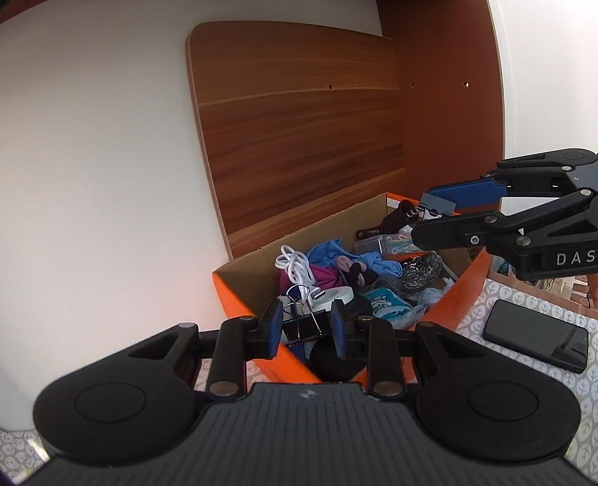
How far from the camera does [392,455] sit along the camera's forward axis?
0.043 m

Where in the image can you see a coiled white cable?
(297, 267)

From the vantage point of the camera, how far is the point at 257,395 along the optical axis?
0.063 m

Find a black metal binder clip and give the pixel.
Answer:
(305,325)

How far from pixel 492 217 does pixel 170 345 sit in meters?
0.189

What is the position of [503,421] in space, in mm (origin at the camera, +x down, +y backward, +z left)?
(40, -44, -47)

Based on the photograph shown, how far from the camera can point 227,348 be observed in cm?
8.0

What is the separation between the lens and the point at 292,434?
0.050 meters

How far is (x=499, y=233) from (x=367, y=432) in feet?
0.502

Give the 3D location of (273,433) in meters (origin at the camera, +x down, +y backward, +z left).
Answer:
(0.038, -0.050, 0.005)

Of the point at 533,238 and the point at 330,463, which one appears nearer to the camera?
the point at 330,463

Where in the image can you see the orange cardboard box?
(464, 288)

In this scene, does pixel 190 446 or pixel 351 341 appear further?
pixel 351 341

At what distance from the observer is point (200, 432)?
0.159 ft

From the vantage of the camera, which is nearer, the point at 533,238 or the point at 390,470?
the point at 390,470

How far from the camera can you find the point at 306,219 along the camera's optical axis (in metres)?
0.324

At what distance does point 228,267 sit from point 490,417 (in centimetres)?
24.0

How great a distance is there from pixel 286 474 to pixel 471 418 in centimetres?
4.2

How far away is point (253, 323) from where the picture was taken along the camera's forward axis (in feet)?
0.327

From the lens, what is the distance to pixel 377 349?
0.255 feet
